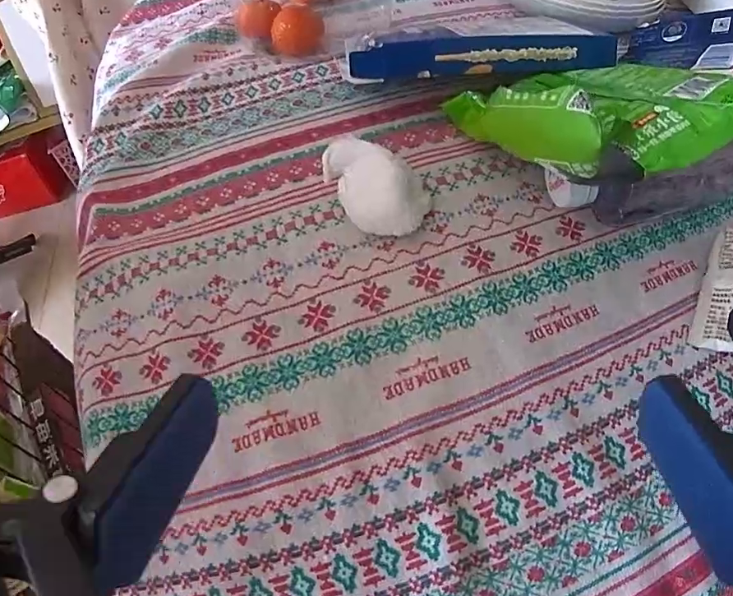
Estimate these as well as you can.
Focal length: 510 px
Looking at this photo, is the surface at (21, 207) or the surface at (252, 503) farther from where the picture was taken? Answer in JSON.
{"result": "surface at (21, 207)"}
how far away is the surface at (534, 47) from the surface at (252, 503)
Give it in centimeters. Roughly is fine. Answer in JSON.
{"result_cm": 29}
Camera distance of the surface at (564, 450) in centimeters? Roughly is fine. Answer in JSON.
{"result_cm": 20}
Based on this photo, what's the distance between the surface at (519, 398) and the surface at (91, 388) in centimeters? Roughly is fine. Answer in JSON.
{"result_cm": 21}
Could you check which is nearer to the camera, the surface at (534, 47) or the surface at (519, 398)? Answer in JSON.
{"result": "surface at (519, 398)"}
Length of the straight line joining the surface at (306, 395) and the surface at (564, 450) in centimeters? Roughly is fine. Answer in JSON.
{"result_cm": 11}
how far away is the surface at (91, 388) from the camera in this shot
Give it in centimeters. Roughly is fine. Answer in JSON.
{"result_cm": 23}
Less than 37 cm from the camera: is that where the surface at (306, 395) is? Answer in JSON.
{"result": true}
